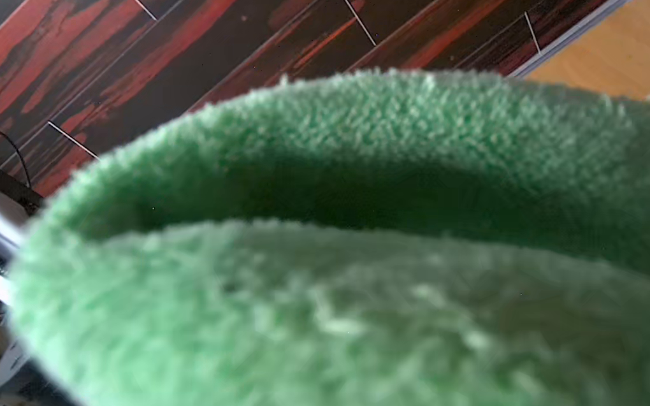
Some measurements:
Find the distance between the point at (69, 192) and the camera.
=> The camera is 0.064 m from the point at (69, 192).
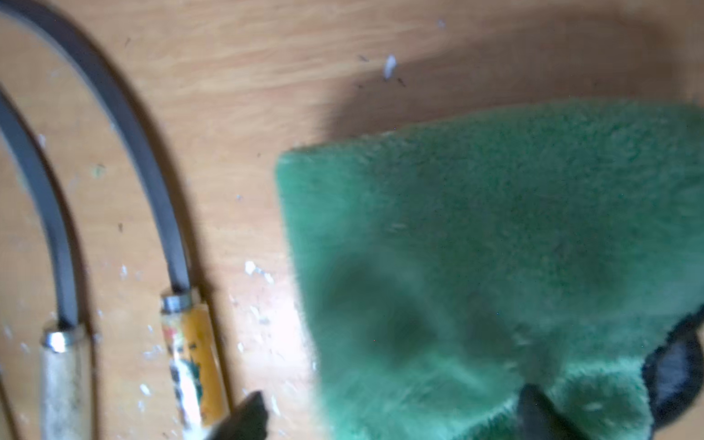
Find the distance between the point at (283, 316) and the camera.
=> The camera is 0.164 m from the point at (283, 316).
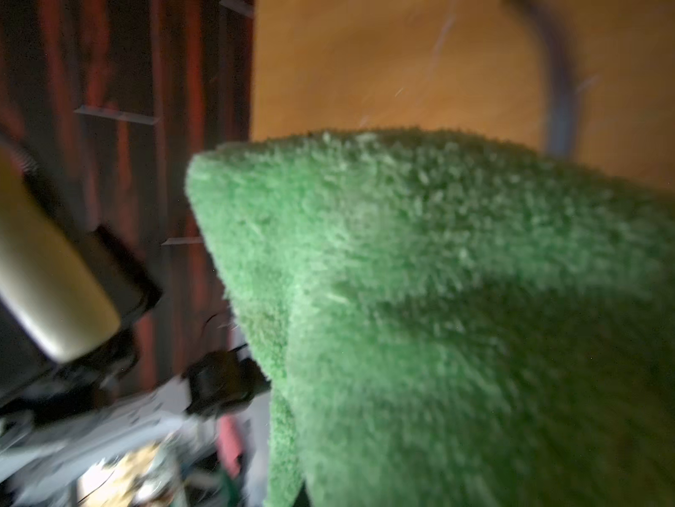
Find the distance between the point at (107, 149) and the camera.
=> The camera is 0.547 m from the point at (107, 149).
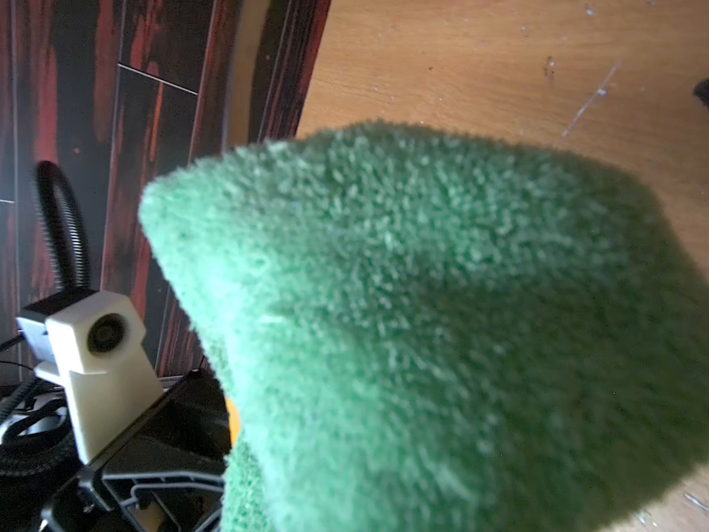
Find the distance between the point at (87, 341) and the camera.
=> The camera is 0.148 m from the point at (87, 341).
